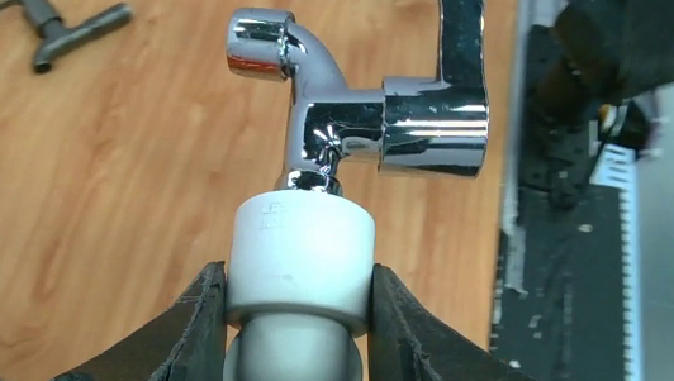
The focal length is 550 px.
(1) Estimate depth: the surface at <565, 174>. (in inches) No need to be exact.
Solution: The surface at <565, 174> sits about 21 inches away.
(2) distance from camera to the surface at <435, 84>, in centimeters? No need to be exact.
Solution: The surface at <435, 84> sits about 16 centimeters away.
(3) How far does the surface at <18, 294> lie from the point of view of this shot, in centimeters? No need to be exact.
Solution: Looks like 41 centimeters.
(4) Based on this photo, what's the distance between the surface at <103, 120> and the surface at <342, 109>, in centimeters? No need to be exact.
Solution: It's about 39 centimeters.
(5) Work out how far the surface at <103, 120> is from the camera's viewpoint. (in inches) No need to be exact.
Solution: Roughly 19 inches from the viewpoint.
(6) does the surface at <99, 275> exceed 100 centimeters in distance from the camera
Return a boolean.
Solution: False
